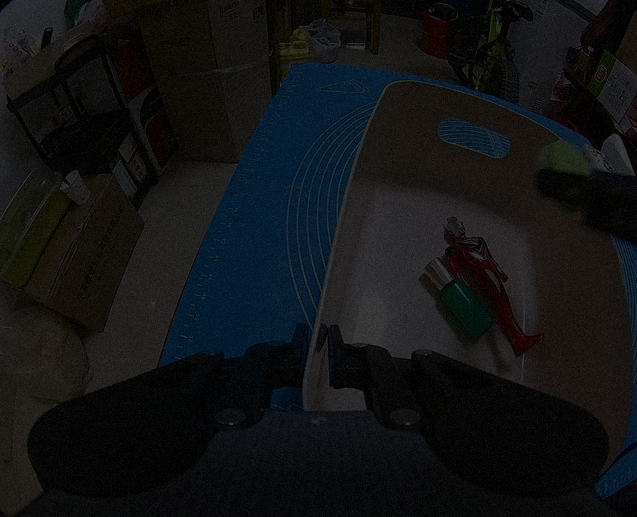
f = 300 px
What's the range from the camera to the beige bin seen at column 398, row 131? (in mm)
264

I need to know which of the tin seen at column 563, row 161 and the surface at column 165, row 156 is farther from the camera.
surface at column 165, row 156

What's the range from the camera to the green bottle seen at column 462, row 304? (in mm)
221

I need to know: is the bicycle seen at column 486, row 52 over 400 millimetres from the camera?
Yep.

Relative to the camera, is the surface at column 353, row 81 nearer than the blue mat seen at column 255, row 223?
Nope.

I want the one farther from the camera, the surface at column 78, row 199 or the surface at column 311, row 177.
surface at column 78, row 199

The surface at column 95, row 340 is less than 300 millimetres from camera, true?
Nope.

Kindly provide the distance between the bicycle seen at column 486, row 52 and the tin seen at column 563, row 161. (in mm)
979

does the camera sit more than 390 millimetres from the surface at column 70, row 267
Yep.

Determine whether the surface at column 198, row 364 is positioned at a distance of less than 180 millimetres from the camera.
Yep.

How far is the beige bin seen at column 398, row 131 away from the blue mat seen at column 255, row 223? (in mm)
167

